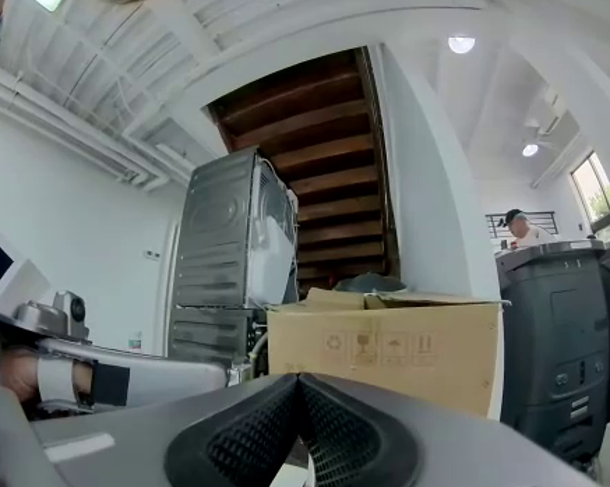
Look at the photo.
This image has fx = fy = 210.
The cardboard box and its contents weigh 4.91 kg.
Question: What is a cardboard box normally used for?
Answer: Packing, shipping or storing things

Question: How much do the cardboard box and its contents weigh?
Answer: The cardboard box and its contents weigh 4.91 kg.

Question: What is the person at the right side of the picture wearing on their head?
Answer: The person is wearing a cap.

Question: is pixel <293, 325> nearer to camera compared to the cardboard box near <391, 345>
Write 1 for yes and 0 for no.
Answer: 0

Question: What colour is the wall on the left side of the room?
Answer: The wall on the left is white.

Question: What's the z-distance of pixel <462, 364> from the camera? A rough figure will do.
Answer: 32 centimetres

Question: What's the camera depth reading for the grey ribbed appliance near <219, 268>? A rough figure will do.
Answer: 93 centimetres

